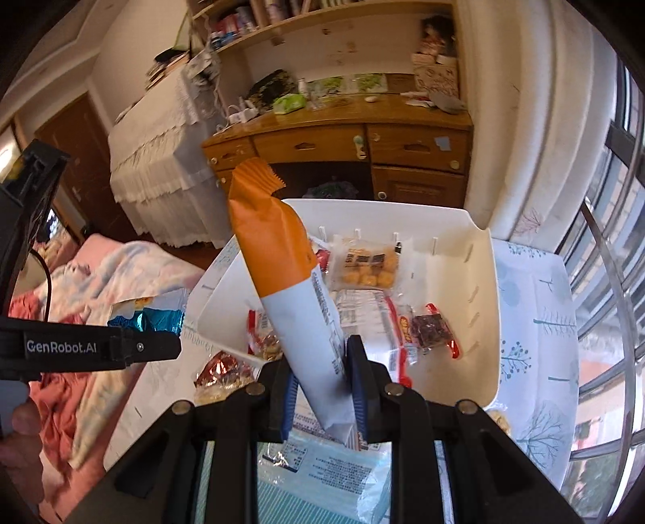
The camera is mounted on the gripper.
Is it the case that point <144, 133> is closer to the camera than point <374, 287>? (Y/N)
N.

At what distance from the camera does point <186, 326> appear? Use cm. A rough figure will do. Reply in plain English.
Approximately 37 cm.

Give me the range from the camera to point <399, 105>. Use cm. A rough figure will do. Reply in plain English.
About 71 cm.

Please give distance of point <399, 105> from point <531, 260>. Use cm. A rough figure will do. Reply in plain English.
I get 73 cm.

